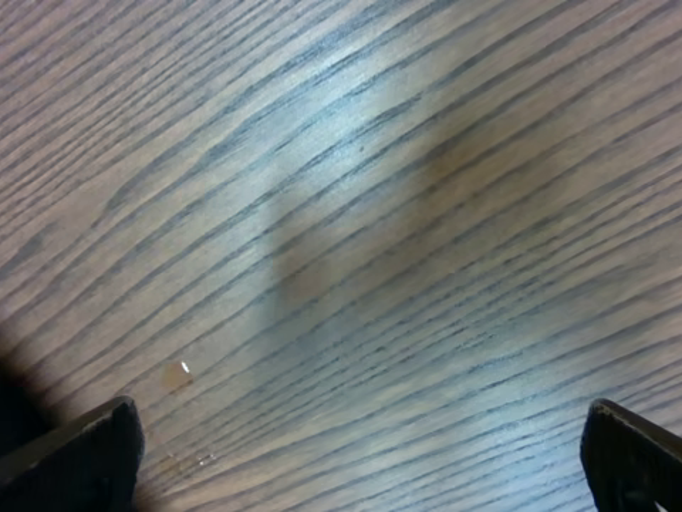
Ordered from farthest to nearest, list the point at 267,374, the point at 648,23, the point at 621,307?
the point at 267,374, the point at 621,307, the point at 648,23

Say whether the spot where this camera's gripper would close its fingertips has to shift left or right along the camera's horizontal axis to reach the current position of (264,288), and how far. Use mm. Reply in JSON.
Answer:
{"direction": "left", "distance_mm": 32}

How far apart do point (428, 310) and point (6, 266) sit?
166 mm

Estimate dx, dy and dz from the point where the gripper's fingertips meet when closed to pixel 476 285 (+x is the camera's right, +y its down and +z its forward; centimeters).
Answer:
(4.6, -2.4, 7.0)

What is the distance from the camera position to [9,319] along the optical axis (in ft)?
0.630

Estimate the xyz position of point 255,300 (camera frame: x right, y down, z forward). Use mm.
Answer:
(-32, 17, 177)

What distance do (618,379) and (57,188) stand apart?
0.728 feet

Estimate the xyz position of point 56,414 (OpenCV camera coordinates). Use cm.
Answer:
(-12.2, 6.8, 20.1)

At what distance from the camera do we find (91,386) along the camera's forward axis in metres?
0.196

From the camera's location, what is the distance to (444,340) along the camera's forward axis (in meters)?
0.172

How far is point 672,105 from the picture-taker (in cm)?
14.3

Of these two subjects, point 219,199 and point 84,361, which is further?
point 84,361

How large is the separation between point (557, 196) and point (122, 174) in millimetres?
155

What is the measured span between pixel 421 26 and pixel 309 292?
3.90 inches

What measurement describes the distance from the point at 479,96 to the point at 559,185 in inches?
1.60

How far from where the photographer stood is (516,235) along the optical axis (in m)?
0.159

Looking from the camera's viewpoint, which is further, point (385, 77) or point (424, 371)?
point (424, 371)

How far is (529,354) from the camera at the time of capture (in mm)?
170

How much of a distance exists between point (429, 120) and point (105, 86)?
113mm

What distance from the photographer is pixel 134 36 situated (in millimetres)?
158

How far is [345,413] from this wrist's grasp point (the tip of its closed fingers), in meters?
0.094

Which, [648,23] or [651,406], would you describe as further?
[651,406]

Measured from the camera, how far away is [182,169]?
168 millimetres

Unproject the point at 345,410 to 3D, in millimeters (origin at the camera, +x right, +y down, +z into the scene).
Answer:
(2, 62, 184)

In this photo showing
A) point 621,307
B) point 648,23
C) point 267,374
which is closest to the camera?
point 648,23

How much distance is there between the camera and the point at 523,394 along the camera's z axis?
17.4 cm

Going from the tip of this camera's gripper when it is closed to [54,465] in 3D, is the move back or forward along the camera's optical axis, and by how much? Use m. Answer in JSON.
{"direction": "back", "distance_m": 0.023}
